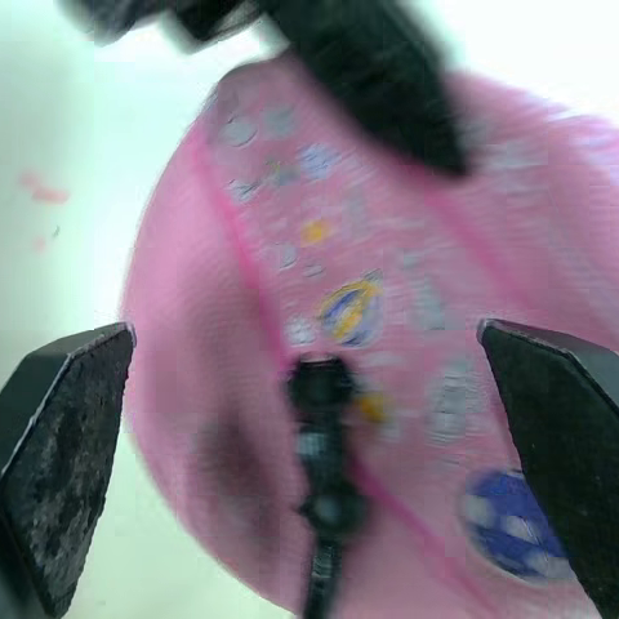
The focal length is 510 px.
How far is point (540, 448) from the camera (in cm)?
8.0
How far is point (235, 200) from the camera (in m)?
0.13
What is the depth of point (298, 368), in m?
0.13
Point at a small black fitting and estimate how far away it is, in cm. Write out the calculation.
Position in the image: (323, 432)
Opposite edges: (321, 358), (336, 578)
Span in pixels = √((336 − 321)² + (578 − 358)²) = 221 px
True span ≈ 4.8 cm
Distance from the camera = focal length × true span / span in pixels = 510 × 4.8 / 221 = 11.1 cm
